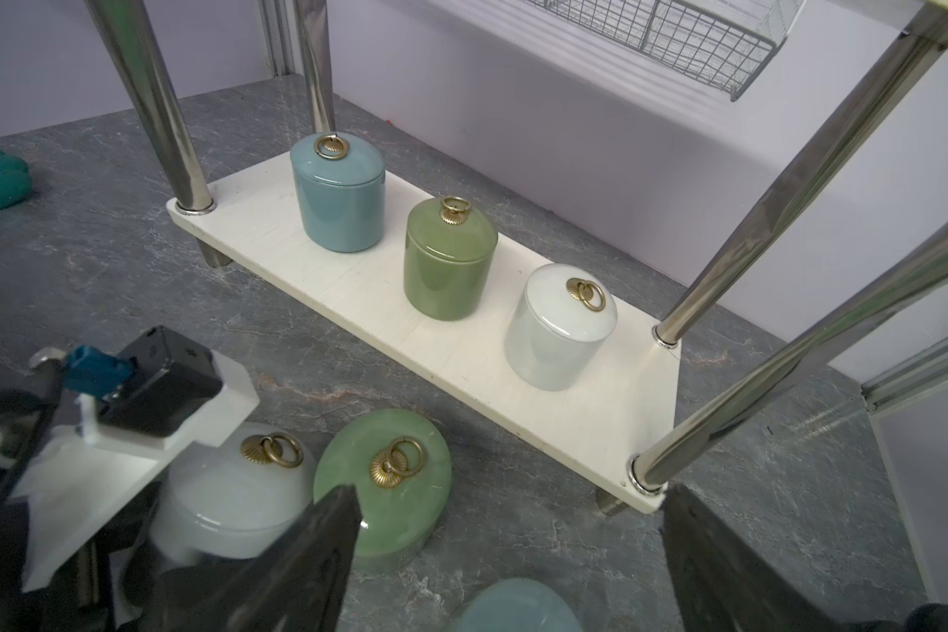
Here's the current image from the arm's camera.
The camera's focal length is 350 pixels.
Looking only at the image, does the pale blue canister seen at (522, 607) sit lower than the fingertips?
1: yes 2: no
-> 1
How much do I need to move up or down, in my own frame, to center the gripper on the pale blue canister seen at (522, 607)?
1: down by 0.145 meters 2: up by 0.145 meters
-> 1
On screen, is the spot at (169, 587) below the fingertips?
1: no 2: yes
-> 2
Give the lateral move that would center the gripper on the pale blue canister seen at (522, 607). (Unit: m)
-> right by 0.009 meters
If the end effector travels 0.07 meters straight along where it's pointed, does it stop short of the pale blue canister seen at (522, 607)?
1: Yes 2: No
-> 2
